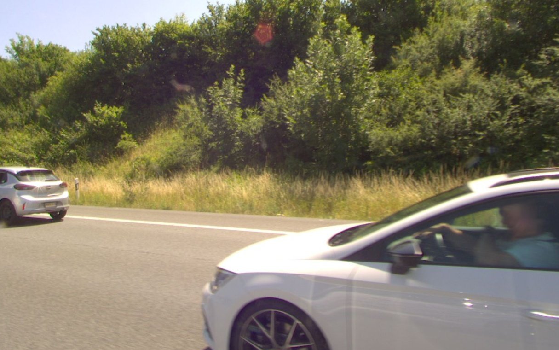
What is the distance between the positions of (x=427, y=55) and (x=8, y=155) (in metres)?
24.1

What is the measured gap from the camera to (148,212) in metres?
13.8

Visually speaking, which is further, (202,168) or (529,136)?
(202,168)

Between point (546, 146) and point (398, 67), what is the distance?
717 centimetres

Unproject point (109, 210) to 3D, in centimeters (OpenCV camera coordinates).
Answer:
(-570, 113, 1460)

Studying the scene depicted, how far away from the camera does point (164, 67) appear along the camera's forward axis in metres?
29.4

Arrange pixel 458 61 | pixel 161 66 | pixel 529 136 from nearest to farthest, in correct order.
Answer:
pixel 529 136
pixel 458 61
pixel 161 66

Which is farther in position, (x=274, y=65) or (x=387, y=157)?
(x=274, y=65)

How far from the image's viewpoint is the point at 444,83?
55.5 feet

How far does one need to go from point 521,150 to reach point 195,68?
21.8 metres

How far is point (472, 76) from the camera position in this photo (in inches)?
653

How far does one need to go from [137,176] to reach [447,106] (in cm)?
1320

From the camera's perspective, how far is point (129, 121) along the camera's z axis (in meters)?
26.2

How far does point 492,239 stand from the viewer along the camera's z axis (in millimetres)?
3786

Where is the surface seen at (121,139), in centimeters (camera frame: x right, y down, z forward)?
(-917, -198, 2517)

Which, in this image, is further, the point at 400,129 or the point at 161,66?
the point at 161,66

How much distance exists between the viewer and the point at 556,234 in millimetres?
2631

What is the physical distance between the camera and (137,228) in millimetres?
10377

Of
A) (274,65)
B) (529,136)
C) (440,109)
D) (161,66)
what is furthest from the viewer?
(161,66)

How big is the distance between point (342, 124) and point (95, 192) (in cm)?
1047

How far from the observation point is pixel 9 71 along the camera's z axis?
37.2 metres

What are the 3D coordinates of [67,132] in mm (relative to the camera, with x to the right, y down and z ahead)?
(-12925, -2454, 26138)

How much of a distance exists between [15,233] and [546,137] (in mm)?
15192
